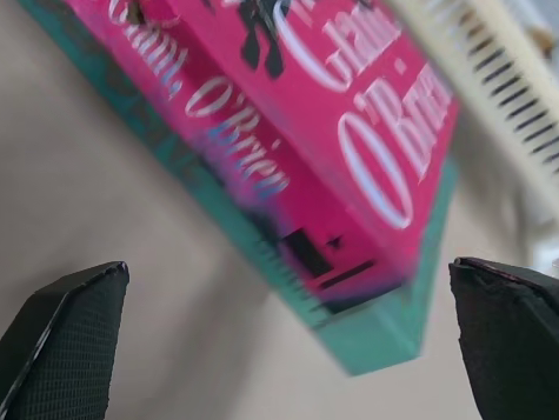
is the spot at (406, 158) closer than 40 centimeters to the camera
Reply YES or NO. YES.
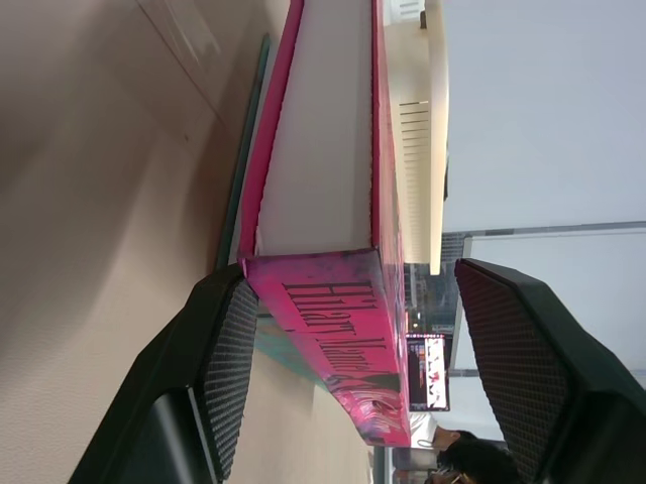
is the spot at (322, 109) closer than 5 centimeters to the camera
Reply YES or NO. NO.
